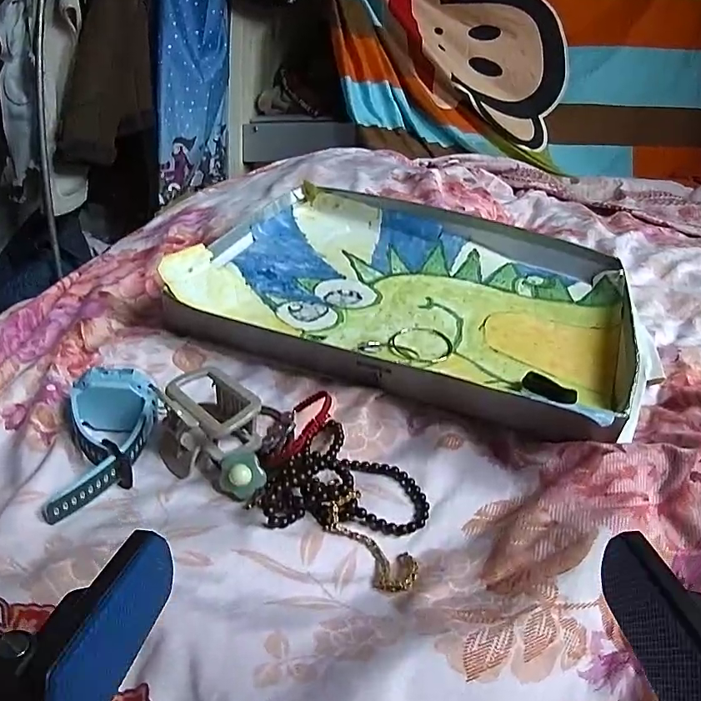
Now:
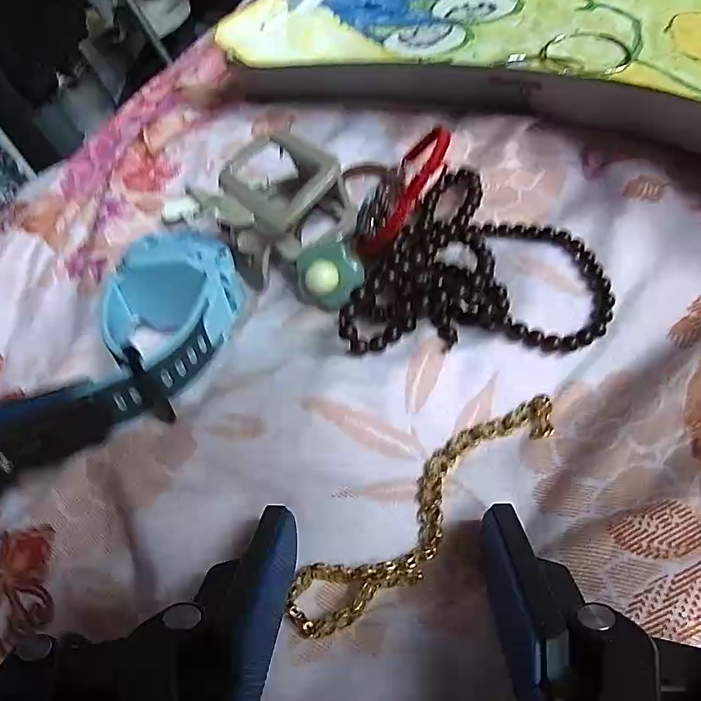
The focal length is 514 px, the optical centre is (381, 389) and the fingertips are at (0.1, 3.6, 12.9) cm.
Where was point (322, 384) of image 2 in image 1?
[247, 542]
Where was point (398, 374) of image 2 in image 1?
[295, 541]
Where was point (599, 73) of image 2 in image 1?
[427, 363]
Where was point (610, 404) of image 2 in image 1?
[433, 564]
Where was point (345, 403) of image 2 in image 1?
[264, 554]
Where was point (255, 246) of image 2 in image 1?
[190, 443]
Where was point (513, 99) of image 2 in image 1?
[367, 377]
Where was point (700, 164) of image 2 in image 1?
[488, 426]
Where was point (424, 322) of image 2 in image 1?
[309, 513]
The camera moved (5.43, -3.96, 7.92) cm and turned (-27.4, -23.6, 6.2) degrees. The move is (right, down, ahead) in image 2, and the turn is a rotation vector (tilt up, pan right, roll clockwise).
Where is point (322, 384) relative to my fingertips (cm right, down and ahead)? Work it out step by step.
Same point in image 1: (247, 542)
Lens distortion: small
With the camera's turn undone = (247, 542) rotated by (27.4, 23.6, -6.2) degrees = (470, 289)
Parallax in x = 470 − 322 = 148 px
Pixels from centre = 470 − 381 = 89 px
Depth = (focal length × move right − pixels from centre × move ahead) / parallax = (514 × 5.43 − 89 × 7.92) / 148 = (2791.02 − 704.88) / 148 = 2086.14 / 148 = 14.1 cm
Right of the camera = (x − centre x) × depth / focal length = (322 − 381) × 14.1 / 514 = -1.6 cm
Down from the camera = (y − centre y) × depth / focal length = (384 − 389) × 14.1 / 514 = -0.1 cm
From the fingertips = (right, down, depth) − fingertips = (-1.6, -0.1, 14.1) − (0.1, 3.6, 12.9) = (-1.7, -3.7, 1.2) cm
Between the fingers? no
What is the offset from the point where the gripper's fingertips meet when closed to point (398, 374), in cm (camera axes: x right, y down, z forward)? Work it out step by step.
Same point in image 1: (295, 541)
Lens distortion: small
With the camera's turn undone = (295, 541) rotated by (27.4, 23.6, -6.2) degrees = (517, 284)
Parallax in x = 517 − 398 = 119 px
Pixels from centre = 517 − 381 = 136 px
Depth = (focal length × move right − pixels from centre × move ahead) / parallax = (514 × 5.43 − 136 × 7.92) / 119 = (2791.02 − 1077.12) / 119 = 1713.9 / 119 = 14.4 cm
Right of the camera = (x − centre x) × depth / focal length = (398 − 381) × 14.4 / 514 = 0.5 cm
Down from the camera = (y − centre y) × depth / focal length = (374 − 389) × 14.4 / 514 = -0.4 cm
From the fingertips = (right, down, depth) − fingertips = (0.5, -0.4, 14.4) − (0.1, 3.6, 12.9) = (0.4, -4.0, 1.5) cm
Between the fingers? no
